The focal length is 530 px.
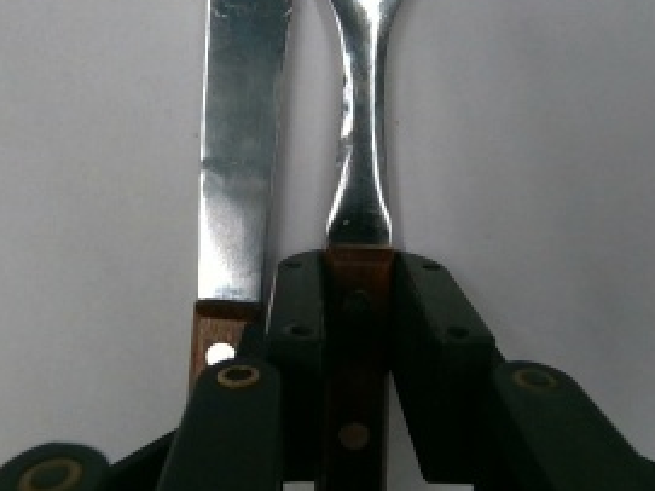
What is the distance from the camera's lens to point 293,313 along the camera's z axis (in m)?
0.073

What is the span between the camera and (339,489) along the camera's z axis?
8.8 cm

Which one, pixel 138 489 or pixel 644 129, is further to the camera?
pixel 644 129

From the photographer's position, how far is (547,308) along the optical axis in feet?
0.358

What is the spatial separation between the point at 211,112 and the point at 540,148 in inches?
2.47

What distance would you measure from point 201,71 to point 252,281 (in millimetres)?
41

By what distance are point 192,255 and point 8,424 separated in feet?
0.185

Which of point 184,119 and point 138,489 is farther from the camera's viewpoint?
point 184,119

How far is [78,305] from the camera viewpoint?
10.5cm

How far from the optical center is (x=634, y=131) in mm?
102

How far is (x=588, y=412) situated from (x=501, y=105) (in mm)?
60

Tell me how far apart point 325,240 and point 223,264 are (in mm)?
26

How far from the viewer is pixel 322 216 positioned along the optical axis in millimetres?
94

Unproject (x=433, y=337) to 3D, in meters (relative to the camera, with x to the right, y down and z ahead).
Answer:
(0.014, 0.012, 0.071)

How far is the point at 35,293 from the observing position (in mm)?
104

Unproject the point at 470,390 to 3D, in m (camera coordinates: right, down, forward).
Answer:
(0.019, 0.019, 0.071)

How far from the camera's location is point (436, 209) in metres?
0.103

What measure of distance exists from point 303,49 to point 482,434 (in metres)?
0.071

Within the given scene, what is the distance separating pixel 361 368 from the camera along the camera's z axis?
0.087 m

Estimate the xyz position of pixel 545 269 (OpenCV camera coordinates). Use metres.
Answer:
(0.044, 0.005, 0.107)
